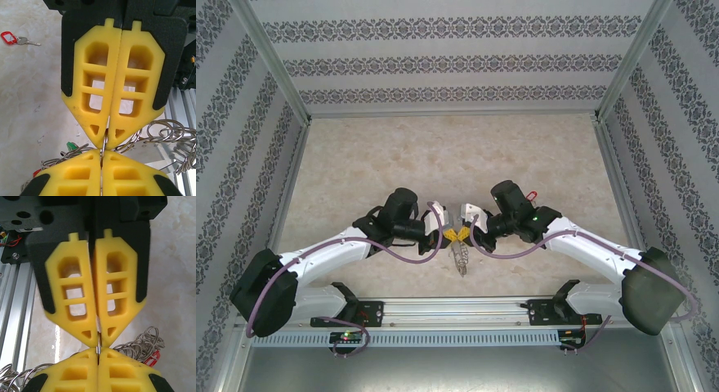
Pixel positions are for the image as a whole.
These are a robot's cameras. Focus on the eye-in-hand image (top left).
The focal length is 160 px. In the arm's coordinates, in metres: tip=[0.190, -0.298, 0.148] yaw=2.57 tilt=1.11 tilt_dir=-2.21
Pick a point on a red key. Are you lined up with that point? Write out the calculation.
Red key: at (13, 38)
Spot straight below the gripper: (86, 191)
Error right in the picture ≈ -0.172 m
Error up in the picture ≈ 0.276 m
Picture right, in the arm's axes = (cos(yaw), sin(yaw)) = (cos(2.57), sin(2.57)) = (-0.841, 0.541)
Picture up, in the arm's axes = (-sin(yaw), cos(yaw)) = (-0.541, -0.841)
Move = error right × picture right + error up × picture up = -0.172 × (-0.841, 0.541) + 0.276 × (-0.541, -0.841) = (-0.005, -0.325) m
New position = tip + move = (0.190, -0.298) + (-0.005, -0.325) = (0.185, -0.623) m
Distance to move = √((-0.005)² + (-0.325)²) = 0.325 m
Lined up (within 0.02 m)? 0.325 ≥ 0.02, so no
